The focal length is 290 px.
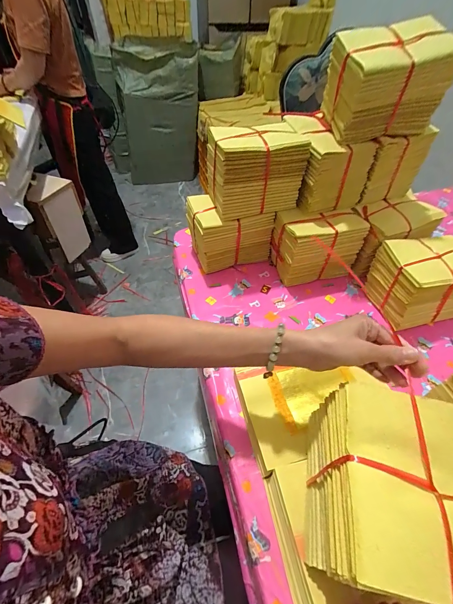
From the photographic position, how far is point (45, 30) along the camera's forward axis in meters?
1.05

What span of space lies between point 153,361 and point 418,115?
591 millimetres

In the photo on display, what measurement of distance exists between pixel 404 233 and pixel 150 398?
1104mm

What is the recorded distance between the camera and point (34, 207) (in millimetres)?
1144

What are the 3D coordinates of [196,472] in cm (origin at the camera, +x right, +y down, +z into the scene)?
(-6.1, 35.1, 58.7)

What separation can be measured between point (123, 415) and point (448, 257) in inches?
47.50

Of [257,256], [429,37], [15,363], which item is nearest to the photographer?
[15,363]

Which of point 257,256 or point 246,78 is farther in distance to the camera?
point 246,78

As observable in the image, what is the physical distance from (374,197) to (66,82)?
4.327 feet

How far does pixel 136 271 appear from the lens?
1716 millimetres

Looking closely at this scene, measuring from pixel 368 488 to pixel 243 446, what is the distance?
0.694ft

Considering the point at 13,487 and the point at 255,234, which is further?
the point at 255,234

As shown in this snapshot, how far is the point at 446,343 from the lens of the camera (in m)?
0.56

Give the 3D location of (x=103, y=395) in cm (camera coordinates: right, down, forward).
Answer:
(-53.7, 40.7, 124.5)

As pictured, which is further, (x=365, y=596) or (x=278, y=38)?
(x=278, y=38)

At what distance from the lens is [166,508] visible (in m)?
0.53

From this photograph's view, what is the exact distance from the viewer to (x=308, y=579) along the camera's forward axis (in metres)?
0.31

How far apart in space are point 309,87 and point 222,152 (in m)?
0.85

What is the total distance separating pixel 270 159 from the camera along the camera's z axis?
0.50m

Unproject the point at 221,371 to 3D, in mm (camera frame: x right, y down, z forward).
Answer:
(-9, 124, 509)

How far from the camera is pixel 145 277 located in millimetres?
1685

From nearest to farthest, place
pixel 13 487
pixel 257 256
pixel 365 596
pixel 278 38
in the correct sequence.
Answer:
pixel 13 487
pixel 365 596
pixel 257 256
pixel 278 38

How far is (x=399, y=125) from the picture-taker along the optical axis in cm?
49.9
